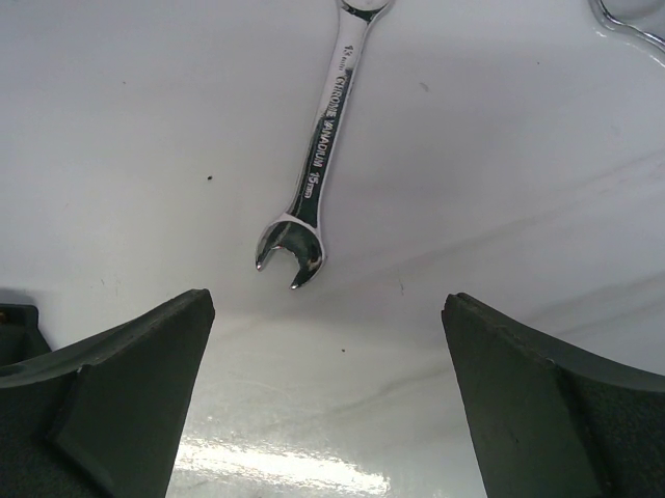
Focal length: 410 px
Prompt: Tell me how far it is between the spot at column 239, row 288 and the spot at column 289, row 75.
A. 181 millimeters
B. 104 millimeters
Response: B. 104 millimeters

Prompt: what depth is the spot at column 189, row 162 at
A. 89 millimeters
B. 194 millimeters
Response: B. 194 millimeters

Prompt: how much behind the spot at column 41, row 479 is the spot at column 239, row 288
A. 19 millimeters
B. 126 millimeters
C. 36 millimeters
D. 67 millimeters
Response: B. 126 millimeters

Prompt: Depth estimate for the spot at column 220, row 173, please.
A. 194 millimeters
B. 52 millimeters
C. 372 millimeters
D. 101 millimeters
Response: A. 194 millimeters

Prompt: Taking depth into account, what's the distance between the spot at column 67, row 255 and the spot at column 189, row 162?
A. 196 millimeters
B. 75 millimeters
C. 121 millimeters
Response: B. 75 millimeters

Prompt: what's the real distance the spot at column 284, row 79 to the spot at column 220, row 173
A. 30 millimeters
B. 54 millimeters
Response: B. 54 millimeters

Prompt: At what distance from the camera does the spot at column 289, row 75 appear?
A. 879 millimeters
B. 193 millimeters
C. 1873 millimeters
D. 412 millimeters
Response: B. 193 millimeters

